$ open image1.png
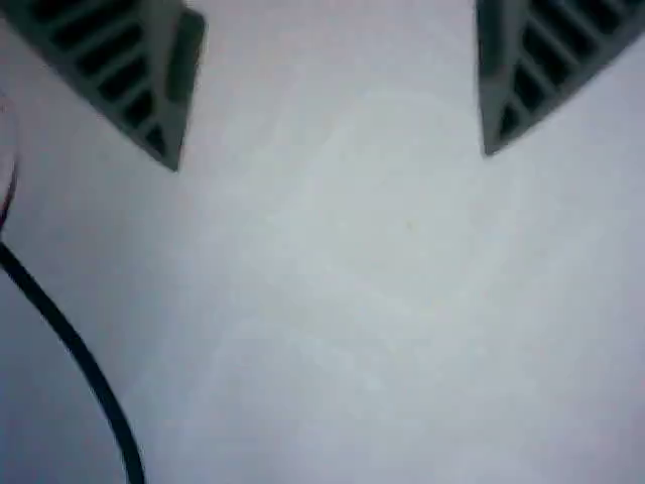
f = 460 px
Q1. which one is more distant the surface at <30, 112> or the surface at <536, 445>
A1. surface at <536, 445>

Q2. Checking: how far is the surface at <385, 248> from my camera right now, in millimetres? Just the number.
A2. 261

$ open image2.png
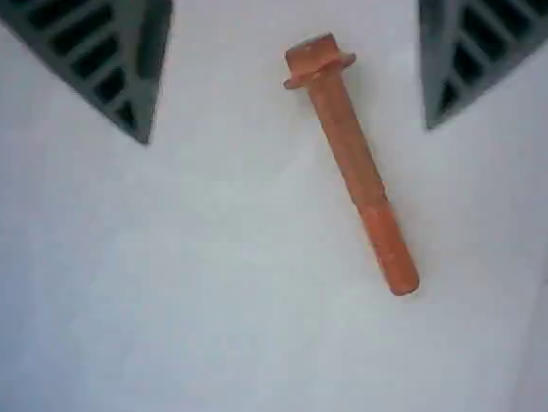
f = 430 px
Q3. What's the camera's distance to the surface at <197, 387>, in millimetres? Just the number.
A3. 238

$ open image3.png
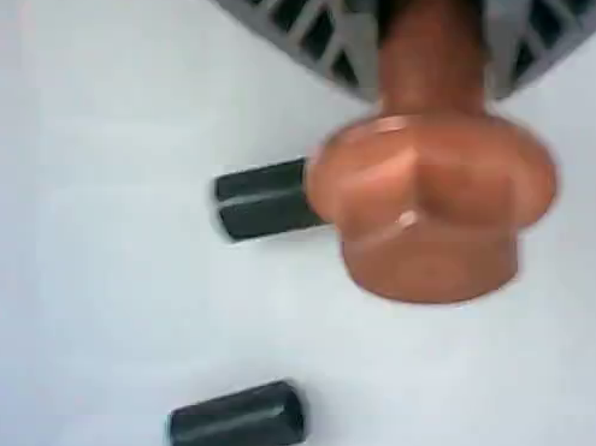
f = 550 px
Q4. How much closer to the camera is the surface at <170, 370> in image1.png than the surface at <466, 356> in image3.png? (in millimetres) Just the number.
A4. 51

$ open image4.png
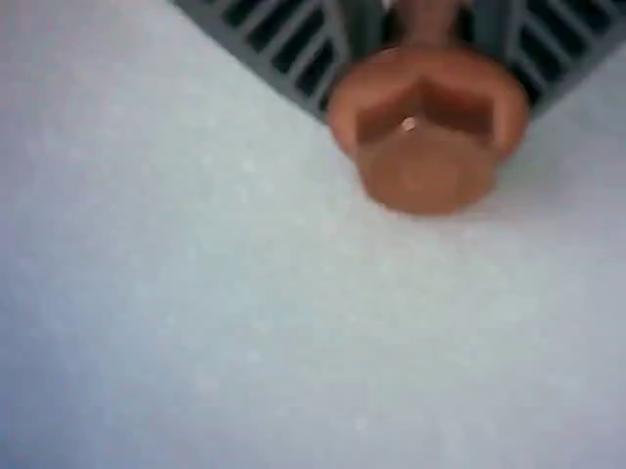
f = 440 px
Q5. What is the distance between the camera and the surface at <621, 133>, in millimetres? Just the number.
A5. 107

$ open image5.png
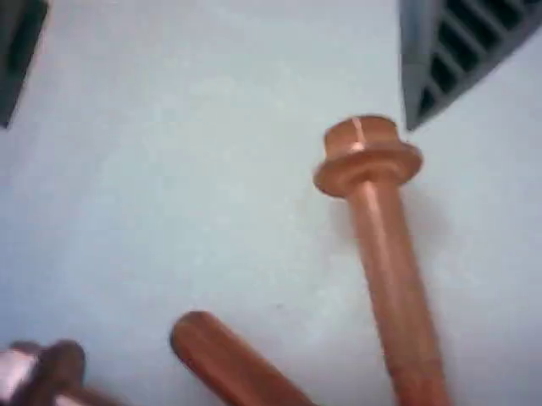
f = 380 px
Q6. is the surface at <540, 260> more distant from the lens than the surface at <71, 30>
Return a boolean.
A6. True

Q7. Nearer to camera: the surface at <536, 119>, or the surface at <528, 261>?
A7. surface at <536, 119>

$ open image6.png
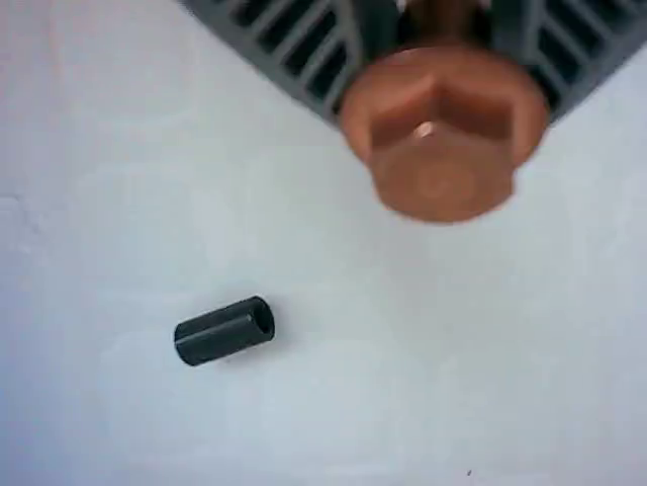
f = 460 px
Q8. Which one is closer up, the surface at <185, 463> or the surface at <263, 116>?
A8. surface at <185, 463>

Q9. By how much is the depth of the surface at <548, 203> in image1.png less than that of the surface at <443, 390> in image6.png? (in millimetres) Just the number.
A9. 67

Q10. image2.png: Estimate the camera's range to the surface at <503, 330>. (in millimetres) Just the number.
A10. 244

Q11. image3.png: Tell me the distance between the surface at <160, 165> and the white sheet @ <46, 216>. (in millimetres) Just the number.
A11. 60

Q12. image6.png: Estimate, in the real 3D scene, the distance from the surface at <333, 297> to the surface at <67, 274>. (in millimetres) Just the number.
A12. 180

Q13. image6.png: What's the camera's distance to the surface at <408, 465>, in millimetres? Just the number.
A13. 325

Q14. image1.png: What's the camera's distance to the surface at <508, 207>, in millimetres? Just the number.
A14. 269

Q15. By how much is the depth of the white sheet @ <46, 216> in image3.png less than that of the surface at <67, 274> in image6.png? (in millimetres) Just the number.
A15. 43

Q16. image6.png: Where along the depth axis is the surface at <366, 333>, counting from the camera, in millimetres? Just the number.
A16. 336

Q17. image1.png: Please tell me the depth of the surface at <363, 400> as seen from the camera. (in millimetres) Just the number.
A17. 269

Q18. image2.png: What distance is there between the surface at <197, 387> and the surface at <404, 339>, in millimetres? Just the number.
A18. 117

